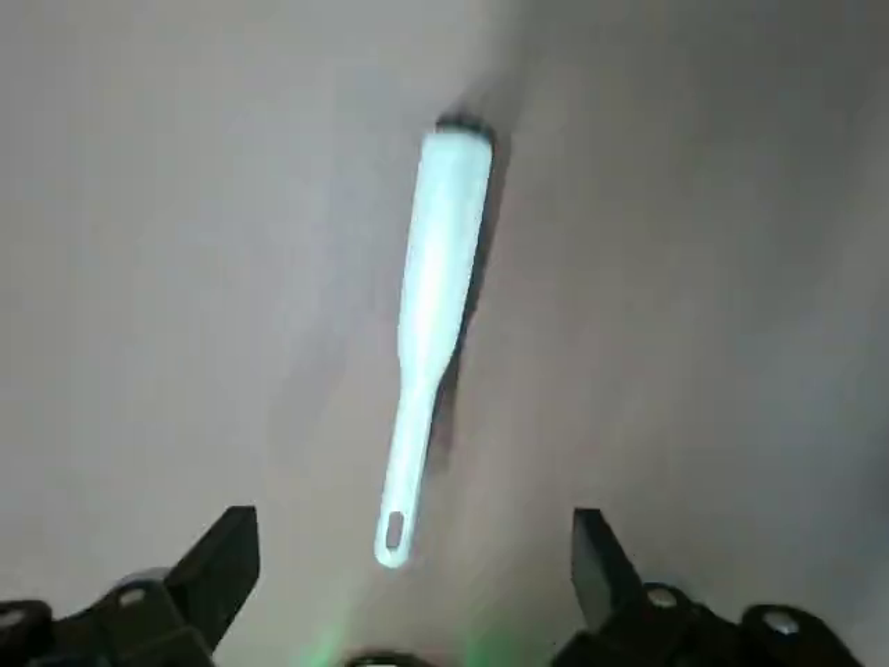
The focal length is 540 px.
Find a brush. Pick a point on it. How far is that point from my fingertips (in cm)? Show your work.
Where the fingertips would meet: at (418, 516), depth ≈ 15.6 cm
Brush: at (438, 278), depth ≈ 31.8 cm
Ahead = object depth − fingertip depth = 31.8 − 15.6 = 16.2 cm
Right of the fingertips ≈ 0.3 cm
Down from the fingertips ≈ -8.7 cm
Total distance = √(ahead² + right² + down²) = √(16.2² + 0.3² + (-8.7)²) = 18.4 cm
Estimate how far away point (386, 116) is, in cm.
32.2
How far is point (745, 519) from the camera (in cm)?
43.2
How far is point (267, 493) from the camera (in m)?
0.449
